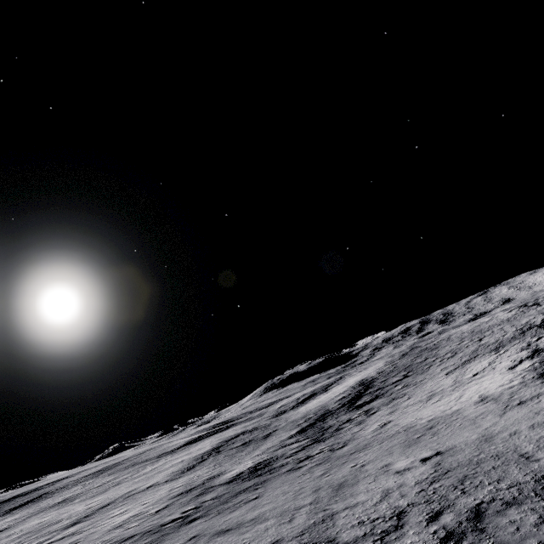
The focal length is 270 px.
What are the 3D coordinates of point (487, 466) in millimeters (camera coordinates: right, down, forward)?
(7185, 6477, 9070)

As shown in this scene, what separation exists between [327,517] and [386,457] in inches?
191

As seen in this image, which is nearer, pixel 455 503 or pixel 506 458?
pixel 455 503

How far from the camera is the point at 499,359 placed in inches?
902

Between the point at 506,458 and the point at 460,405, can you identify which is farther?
the point at 460,405

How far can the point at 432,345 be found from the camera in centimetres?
4381

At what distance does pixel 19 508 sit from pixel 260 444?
49550 mm

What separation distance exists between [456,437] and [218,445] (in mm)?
29800

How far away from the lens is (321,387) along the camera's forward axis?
5556 centimetres

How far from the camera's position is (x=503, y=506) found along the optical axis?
7.02 m

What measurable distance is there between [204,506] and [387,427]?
1176 cm

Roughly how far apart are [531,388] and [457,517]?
1134 cm

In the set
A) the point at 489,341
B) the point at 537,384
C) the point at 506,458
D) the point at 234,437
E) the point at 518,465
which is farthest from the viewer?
the point at 234,437

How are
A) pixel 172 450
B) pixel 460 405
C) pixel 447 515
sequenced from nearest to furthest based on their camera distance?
1. pixel 447 515
2. pixel 460 405
3. pixel 172 450

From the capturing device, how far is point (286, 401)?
191ft

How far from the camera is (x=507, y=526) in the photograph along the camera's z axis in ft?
20.8

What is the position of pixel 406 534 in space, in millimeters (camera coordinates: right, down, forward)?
(3603, 7012, 7273)

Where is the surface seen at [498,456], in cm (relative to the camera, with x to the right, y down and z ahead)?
(785, 638, 943)

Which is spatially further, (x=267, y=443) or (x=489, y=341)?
(x=489, y=341)

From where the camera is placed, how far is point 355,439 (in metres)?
17.7

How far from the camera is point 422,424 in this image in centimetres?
1551

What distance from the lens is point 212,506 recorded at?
1418cm

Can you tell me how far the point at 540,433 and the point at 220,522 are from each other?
13.2m
